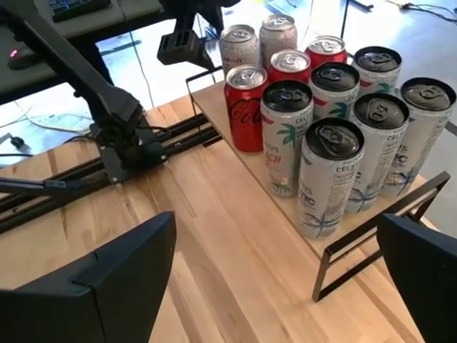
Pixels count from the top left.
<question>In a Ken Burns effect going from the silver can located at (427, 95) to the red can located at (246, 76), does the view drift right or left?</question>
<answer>left</answer>
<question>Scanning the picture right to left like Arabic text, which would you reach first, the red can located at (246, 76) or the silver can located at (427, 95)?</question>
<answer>the silver can</answer>
